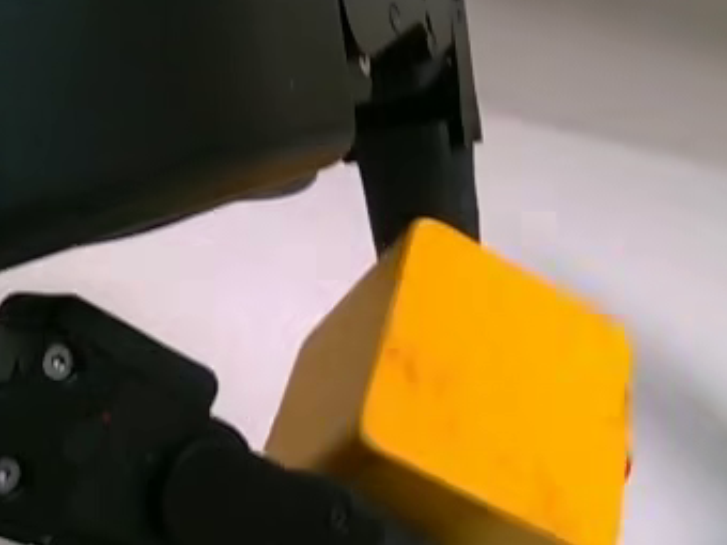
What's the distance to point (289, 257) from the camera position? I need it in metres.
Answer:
In camera coordinates, point (289, 257) has a depth of 0.364m.
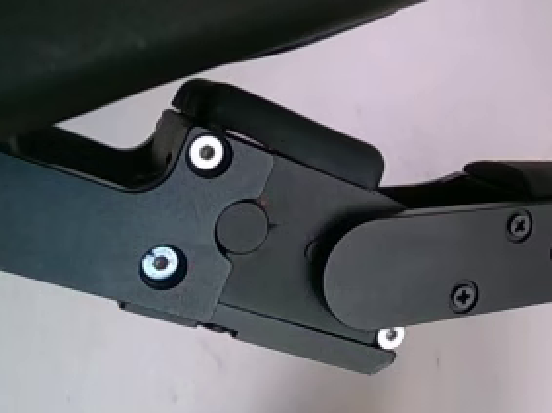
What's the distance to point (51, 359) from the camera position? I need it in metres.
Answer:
In camera coordinates, point (51, 359) has a depth of 0.184m.
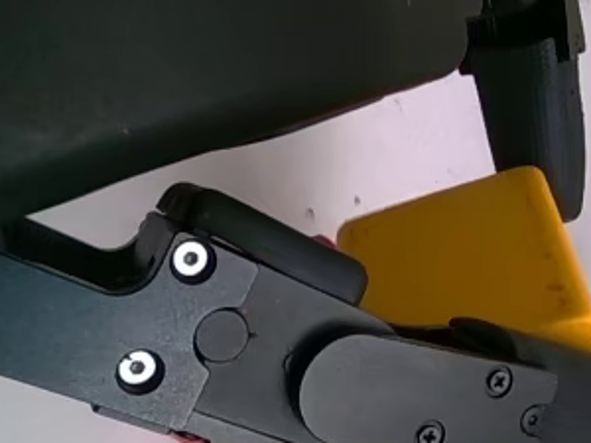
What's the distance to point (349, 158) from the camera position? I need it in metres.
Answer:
In camera coordinates, point (349, 158) has a depth of 0.260m.
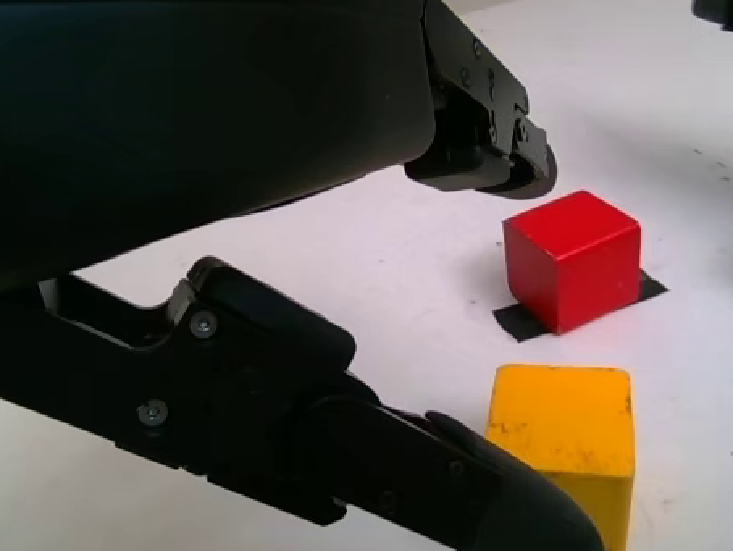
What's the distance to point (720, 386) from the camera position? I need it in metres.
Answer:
In camera coordinates, point (720, 386) has a depth of 0.264m.
